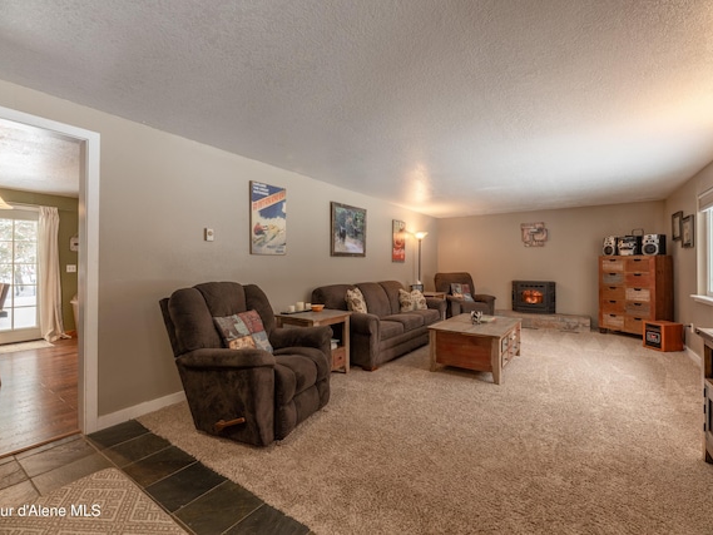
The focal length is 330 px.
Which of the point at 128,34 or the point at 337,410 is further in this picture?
the point at 337,410

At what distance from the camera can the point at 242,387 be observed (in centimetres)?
213

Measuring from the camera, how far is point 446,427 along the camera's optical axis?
7.73 ft

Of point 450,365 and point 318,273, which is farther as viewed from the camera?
point 318,273

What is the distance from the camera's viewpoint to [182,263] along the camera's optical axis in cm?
298

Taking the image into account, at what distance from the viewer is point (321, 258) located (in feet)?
14.7

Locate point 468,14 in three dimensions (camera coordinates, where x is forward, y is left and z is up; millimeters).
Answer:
(1437, -495, 1118)

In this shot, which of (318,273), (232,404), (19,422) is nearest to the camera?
(232,404)

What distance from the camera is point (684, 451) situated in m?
1.96

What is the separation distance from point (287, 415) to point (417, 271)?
5.06 meters

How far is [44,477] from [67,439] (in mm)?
465

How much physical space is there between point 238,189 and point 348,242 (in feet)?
6.17

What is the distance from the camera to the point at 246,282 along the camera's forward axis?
350 cm

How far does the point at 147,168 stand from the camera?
9.09 ft

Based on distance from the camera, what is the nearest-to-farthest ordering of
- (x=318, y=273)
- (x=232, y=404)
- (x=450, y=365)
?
(x=232, y=404)
(x=450, y=365)
(x=318, y=273)

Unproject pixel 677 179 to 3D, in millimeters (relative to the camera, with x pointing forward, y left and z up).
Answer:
(4110, -4187, 1145)

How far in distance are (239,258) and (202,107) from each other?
58.7 inches

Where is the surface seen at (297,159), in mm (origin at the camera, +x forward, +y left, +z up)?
(3540, 616, 1144)

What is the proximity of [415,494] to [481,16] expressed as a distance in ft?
7.57

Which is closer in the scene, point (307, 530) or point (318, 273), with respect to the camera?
point (307, 530)

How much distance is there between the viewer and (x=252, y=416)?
2109mm

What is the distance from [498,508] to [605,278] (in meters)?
5.31

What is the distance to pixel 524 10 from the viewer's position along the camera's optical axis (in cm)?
141
